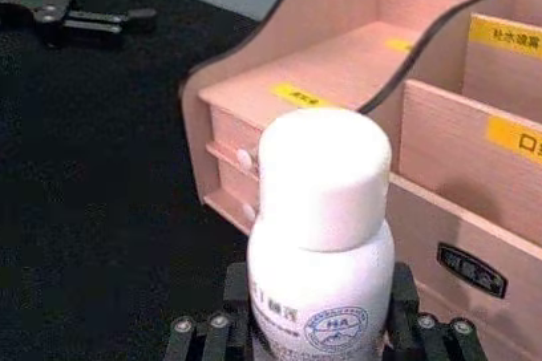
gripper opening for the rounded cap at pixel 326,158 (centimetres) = 3.0
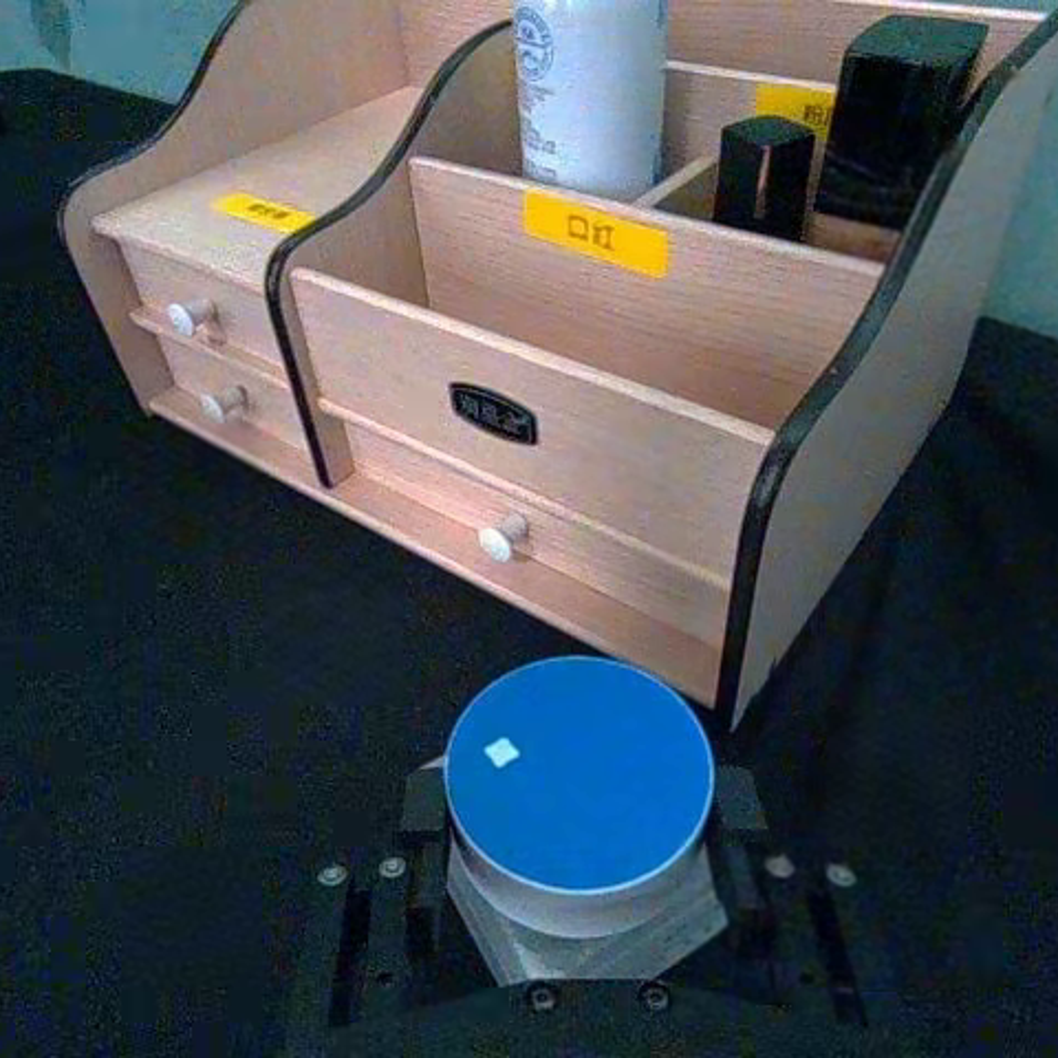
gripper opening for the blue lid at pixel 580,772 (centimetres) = 4.5
